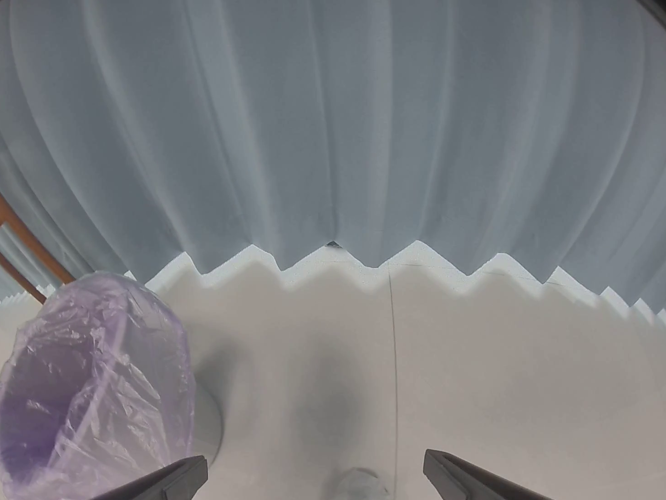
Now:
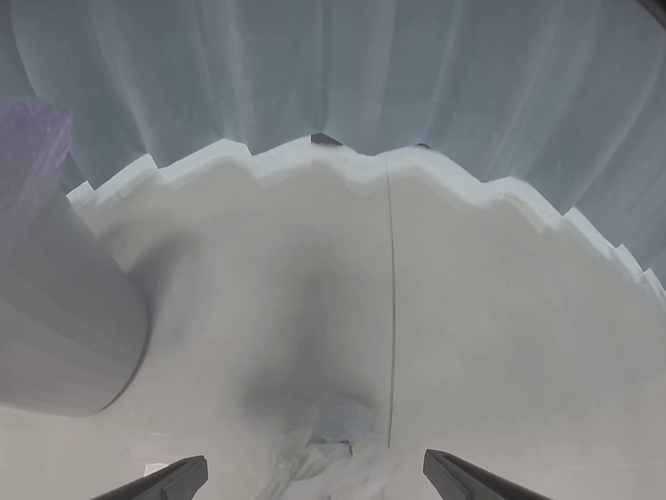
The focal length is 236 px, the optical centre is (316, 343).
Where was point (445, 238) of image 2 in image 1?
[436, 336]
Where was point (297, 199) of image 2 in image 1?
[321, 312]
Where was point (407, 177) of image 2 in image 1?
[406, 277]
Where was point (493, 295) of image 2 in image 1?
[473, 382]
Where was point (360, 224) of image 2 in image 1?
[370, 333]
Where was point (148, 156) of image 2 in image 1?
[185, 254]
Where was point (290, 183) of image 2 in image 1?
[313, 294]
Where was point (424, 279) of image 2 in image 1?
[419, 377]
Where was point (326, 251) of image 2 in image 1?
[346, 361]
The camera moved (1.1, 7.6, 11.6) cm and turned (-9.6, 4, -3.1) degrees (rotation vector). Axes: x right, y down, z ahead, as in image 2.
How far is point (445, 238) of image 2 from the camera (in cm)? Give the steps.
Same point in image 1: (436, 336)
Lens distortion: too large to triangulate
Depth ~ 28.3 cm
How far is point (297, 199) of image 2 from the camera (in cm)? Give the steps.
Same point in image 1: (321, 312)
Lens distortion: too large to triangulate
Depth ~ 31.2 cm
